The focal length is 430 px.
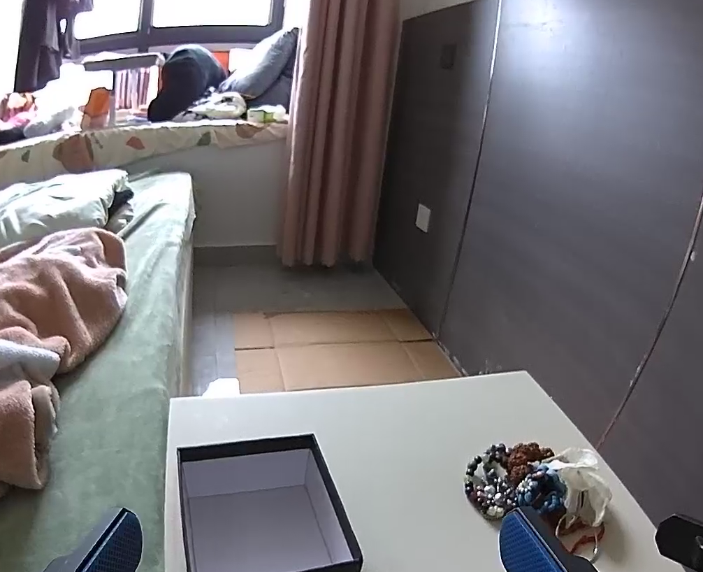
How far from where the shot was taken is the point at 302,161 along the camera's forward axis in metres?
1.67

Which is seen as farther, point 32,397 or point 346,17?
point 346,17

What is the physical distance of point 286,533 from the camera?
0.919 feet

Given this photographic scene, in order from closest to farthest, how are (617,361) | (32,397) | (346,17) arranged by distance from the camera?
1. (32,397)
2. (617,361)
3. (346,17)

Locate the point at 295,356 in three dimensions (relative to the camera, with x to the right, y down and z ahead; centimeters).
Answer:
(-17.2, 21.7, 131.7)

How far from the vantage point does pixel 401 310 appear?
1713 mm

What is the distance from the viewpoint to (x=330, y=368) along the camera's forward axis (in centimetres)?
128.2

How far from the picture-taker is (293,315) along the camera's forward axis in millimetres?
1561

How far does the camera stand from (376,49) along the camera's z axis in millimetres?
1587

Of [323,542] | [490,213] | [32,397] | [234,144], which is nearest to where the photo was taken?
[323,542]

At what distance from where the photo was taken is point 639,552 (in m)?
0.28

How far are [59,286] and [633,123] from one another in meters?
1.03

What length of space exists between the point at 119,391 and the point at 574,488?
1.534 feet

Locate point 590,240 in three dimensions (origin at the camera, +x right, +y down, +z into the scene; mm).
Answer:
(519, -125, 838)

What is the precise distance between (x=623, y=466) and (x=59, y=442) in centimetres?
94.4

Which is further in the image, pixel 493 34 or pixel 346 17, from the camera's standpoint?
pixel 346 17

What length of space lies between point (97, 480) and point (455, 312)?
1231mm

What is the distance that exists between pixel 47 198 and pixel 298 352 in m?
0.87

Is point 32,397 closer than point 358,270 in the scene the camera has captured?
Yes

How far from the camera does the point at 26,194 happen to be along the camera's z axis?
818 millimetres

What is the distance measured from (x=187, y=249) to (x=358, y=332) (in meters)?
0.65

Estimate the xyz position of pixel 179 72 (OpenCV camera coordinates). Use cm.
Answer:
(-77.5, -107.1, 177.4)

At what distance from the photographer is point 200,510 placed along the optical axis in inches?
11.24
